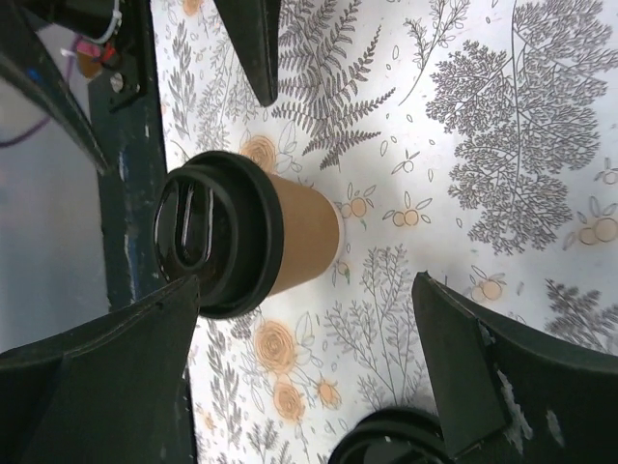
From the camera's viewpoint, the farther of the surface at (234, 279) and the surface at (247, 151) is the surface at (247, 151).
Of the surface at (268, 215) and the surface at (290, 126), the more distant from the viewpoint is the surface at (290, 126).
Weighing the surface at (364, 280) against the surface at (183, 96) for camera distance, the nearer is the surface at (364, 280).
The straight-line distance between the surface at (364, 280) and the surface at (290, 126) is one hundred twenty-seven millimetres.
